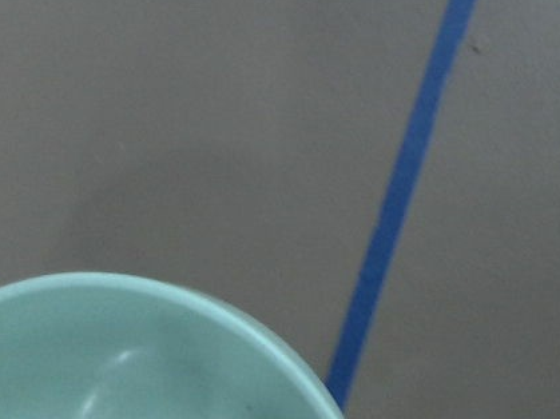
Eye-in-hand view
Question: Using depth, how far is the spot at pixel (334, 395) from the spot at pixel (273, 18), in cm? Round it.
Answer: 16cm

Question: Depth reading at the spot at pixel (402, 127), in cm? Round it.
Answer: 24cm

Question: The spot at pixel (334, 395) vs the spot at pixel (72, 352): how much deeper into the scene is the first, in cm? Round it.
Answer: 5cm

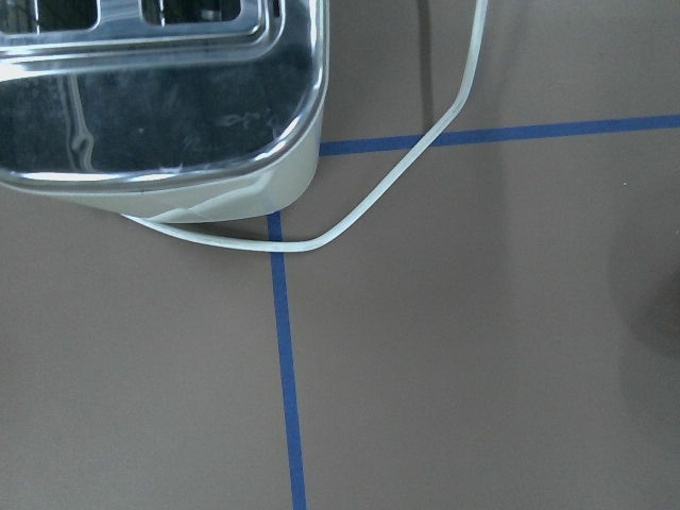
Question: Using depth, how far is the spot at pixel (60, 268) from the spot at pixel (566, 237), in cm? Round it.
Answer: 38cm

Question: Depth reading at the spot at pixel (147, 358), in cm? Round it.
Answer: 36cm

